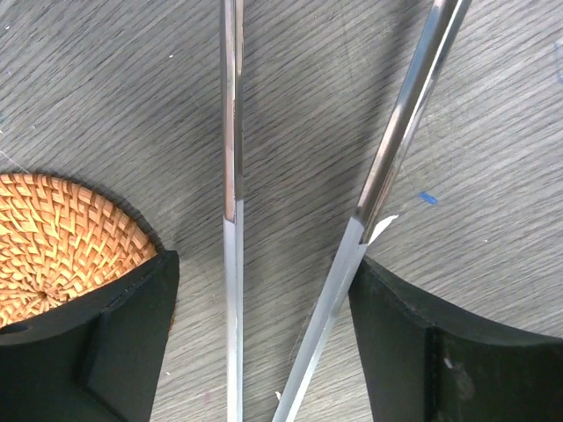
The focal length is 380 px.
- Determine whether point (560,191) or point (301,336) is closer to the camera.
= point (560,191)
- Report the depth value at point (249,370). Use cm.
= 17.3
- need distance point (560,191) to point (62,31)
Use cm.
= 18.0
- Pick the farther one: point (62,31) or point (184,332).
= point (184,332)
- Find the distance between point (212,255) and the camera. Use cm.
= 15.2
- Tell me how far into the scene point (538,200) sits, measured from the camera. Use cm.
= 13.9
